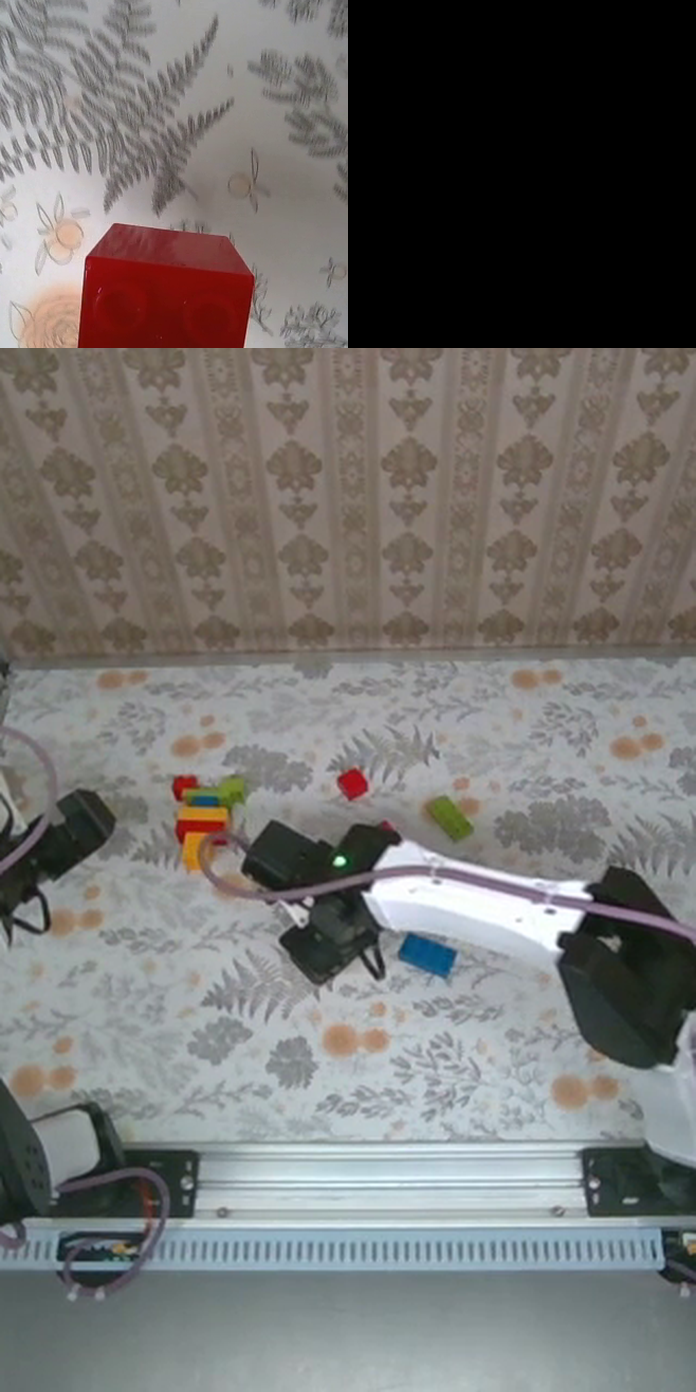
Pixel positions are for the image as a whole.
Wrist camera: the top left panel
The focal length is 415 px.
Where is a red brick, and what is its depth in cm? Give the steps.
Location: (165, 323)
Edge pixels: (81, 314), (246, 336)
Span in the image = √((246 - 81)² + (336 - 314)²) = 166 px
True span ≈ 3.2 cm
Depth = focal length × true span / span in the image = 415 × 3.2 / 166 = 8.0 cm
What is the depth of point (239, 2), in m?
0.141
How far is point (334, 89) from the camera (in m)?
0.147
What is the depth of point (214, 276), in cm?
7.7
